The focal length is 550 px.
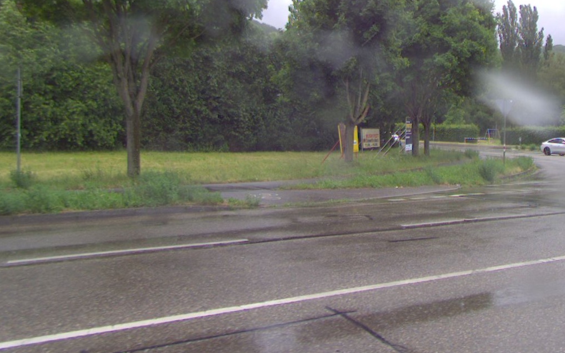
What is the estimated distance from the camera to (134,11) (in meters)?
13.9

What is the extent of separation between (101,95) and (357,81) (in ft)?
91.4

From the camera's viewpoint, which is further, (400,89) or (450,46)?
(400,89)

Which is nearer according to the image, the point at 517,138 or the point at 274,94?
the point at 274,94

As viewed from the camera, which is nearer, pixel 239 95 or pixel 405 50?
pixel 405 50

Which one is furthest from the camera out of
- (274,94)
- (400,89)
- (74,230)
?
(274,94)

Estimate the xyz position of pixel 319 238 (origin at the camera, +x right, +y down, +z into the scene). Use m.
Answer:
(1.54, 2.39, 22.19)

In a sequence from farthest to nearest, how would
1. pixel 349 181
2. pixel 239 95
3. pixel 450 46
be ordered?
1. pixel 239 95
2. pixel 450 46
3. pixel 349 181

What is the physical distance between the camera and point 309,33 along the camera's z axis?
64.5 feet

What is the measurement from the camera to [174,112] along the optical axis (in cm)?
4472

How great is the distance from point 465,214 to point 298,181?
6.19 metres

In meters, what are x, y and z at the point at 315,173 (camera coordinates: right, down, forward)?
(1.16, -0.12, 18.90)

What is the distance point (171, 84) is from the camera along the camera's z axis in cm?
4566

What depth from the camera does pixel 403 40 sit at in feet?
89.1

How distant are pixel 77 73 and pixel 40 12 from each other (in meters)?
25.6

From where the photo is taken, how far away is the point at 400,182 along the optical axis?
54.4 feet

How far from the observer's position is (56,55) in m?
40.5

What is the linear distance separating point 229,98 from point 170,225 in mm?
35577

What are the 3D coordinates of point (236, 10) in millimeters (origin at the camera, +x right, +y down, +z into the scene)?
(-1414, -5046, 17223)

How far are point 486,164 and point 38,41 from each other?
118ft

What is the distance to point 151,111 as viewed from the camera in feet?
145

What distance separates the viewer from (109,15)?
15117 millimetres

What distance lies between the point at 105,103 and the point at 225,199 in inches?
1308
